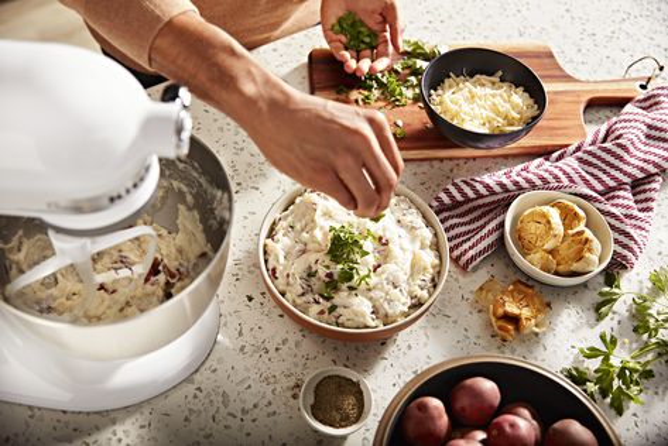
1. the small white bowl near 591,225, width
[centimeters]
Around 12.9 cm.
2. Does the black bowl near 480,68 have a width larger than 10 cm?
Yes.
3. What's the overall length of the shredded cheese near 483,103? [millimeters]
Around 135 mm.
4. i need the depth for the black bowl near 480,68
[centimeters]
Around 128.1 cm.
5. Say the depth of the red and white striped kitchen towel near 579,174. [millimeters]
Around 1192 mm.
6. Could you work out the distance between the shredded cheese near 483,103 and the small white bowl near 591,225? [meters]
Around 0.205 m.
